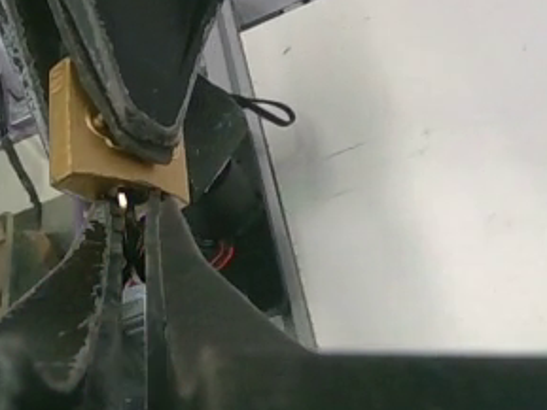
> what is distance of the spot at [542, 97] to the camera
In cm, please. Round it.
The depth is 58 centimetres.
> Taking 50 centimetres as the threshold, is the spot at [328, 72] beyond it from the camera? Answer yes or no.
Yes.
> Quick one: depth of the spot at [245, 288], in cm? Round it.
I'd estimate 56 centimetres.
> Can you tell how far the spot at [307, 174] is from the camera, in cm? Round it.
Close to 61 centimetres.
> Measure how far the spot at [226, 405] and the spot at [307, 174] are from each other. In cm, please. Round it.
I get 58 centimetres.
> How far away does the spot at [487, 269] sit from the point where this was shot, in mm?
Its depth is about 512 millimetres.
